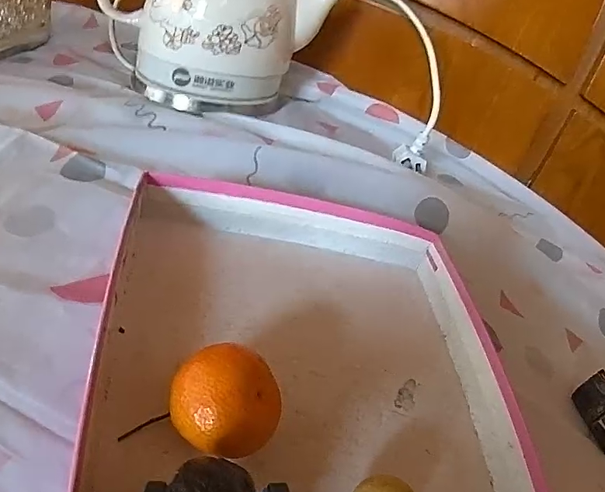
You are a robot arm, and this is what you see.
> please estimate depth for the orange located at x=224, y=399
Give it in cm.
14.4 cm.
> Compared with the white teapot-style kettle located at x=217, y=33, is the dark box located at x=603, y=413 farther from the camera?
No.
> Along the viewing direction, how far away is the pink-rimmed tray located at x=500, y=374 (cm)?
21.8 cm.
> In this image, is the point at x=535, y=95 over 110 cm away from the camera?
No.
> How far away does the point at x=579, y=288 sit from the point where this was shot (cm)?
40.0 cm.
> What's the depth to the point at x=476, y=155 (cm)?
50.4 cm.
